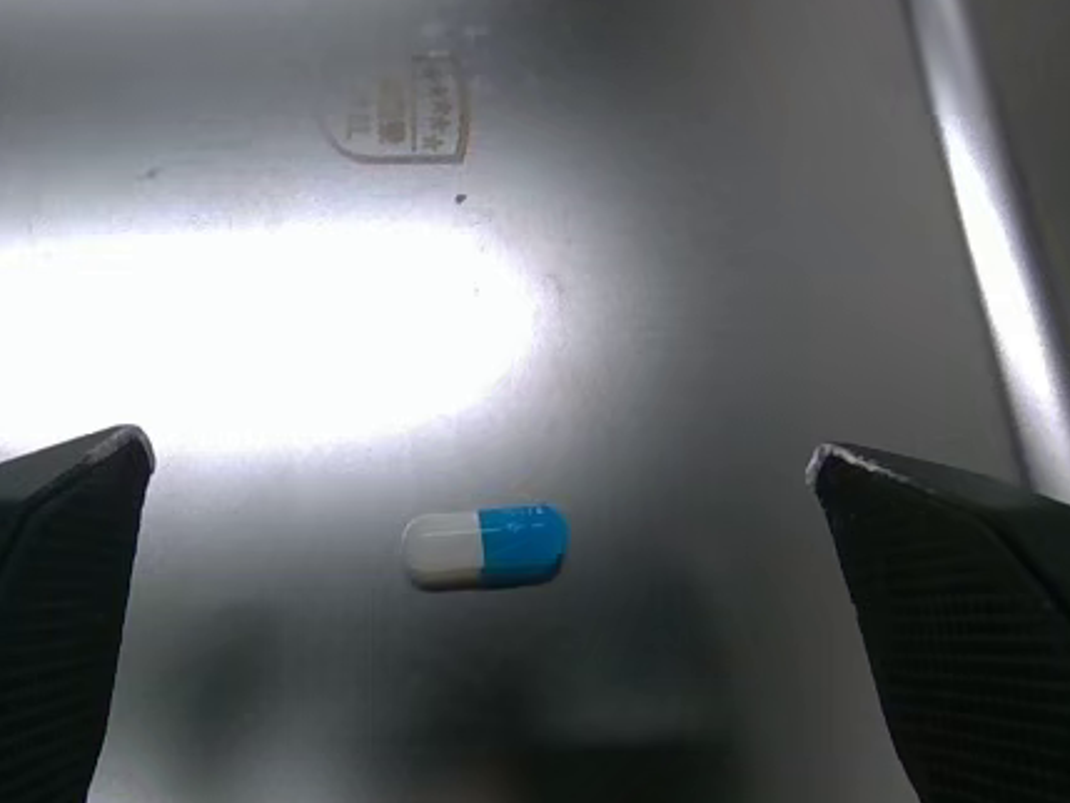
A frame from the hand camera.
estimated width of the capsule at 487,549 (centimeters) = 1.1
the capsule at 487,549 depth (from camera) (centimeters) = 12.4
